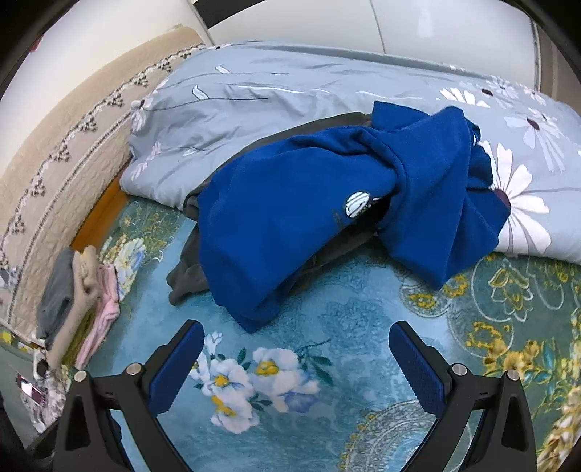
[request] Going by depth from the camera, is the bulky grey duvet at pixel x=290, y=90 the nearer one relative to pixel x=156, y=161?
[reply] yes
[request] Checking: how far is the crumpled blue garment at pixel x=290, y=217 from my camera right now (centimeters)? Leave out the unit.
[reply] 21.2
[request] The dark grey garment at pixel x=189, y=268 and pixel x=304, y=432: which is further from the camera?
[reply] dark grey garment at pixel x=189, y=268
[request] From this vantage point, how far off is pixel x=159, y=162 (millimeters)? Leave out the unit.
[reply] 526
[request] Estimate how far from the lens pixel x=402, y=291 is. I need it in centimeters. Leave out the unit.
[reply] 24.4
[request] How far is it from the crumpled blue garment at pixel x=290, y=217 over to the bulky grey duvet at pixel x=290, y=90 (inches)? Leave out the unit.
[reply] 15.9
